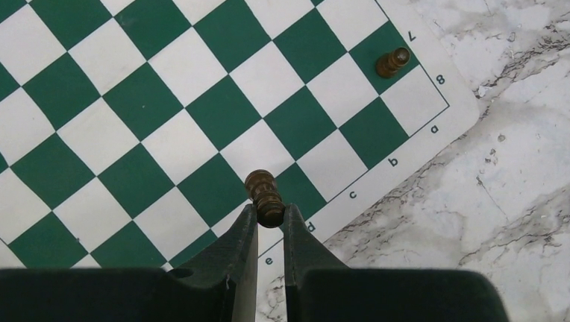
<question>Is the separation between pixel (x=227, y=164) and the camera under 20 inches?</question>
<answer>yes</answer>
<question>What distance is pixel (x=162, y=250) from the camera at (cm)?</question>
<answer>Roughly 21.9 centimetres from the viewpoint.</answer>
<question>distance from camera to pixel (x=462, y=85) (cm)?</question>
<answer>Around 22.9 centimetres.</answer>
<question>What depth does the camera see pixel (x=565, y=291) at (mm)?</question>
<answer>Estimated at 242 millimetres.</answer>
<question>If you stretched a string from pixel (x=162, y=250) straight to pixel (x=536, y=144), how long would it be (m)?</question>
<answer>My estimate is 0.280 metres.</answer>
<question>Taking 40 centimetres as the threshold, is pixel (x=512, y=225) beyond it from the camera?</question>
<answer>no</answer>
